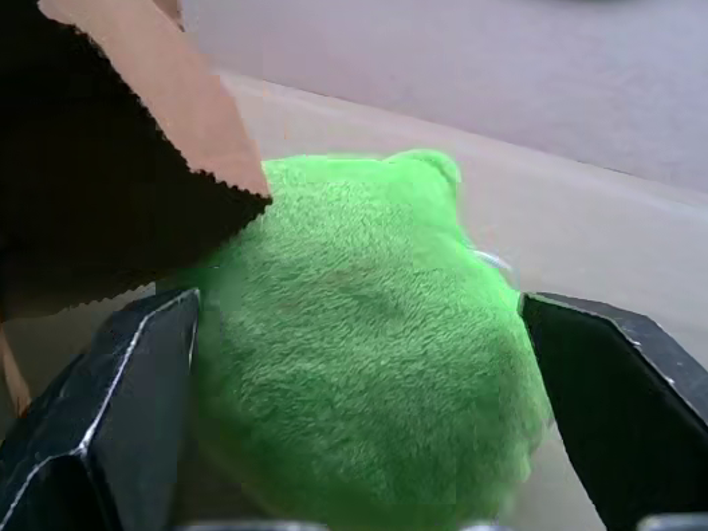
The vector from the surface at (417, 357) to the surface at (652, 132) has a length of six inches.
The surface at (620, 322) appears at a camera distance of three inches.
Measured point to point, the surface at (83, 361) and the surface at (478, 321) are three inches apart.
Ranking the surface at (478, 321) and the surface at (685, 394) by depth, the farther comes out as the surface at (478, 321).
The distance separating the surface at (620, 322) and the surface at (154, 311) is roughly three inches.
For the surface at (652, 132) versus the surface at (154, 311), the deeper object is the surface at (652, 132).
